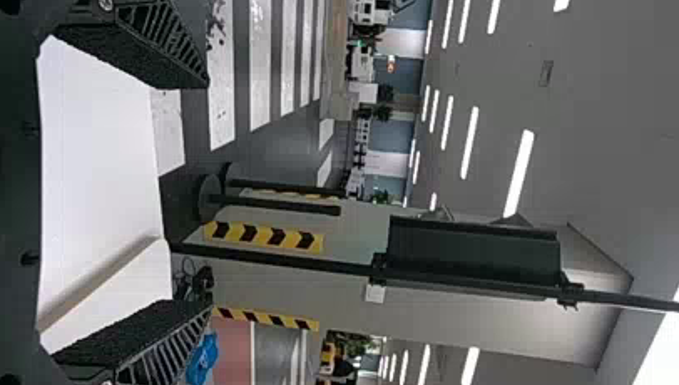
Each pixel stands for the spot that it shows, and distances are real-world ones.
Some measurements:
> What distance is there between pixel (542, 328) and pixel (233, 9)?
3.0m
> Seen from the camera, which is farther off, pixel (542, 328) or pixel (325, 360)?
pixel (325, 360)
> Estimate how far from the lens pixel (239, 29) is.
2.6m
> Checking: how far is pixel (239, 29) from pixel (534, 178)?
3.0m
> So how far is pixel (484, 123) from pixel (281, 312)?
4.5m
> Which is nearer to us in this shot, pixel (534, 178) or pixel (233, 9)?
pixel (233, 9)
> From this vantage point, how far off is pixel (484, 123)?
5.6m
